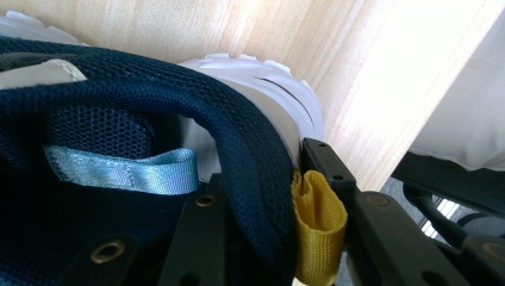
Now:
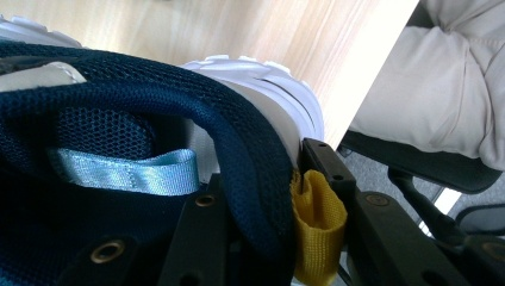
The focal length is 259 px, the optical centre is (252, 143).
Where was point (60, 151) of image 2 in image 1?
moved
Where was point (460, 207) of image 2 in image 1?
[460, 215]
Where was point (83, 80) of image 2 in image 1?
moved
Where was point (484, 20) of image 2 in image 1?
out of view
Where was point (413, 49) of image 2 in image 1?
hidden
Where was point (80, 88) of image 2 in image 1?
moved
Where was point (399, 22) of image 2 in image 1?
out of view
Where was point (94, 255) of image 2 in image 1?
on the gripper
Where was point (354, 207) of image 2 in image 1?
on the gripper
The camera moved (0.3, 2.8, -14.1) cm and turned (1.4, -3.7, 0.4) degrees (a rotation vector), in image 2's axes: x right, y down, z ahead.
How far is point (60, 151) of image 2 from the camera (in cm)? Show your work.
Same point in image 1: it moved, so can't triangulate
Estimated depth ≈ 9.2 cm
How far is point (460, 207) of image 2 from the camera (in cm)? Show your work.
Same point in image 1: (460, 215)
Lens distortion: small
With the camera's turn undone = (460, 215) rotated by (-1.4, 3.7, -0.4) degrees = (491, 225)
Shift in x = 491 - 460 = 31 px
Pixels from centre = 491 - 252 = 239 px
Depth = (focal length * move right - pixels from centre * move ahead) / shift = (259 * 0.3 - 239 * (-14.1)) / 31 = (77.7 - (-3369.9)) / 31 = 3447.6 / 31 = 111.2 cm
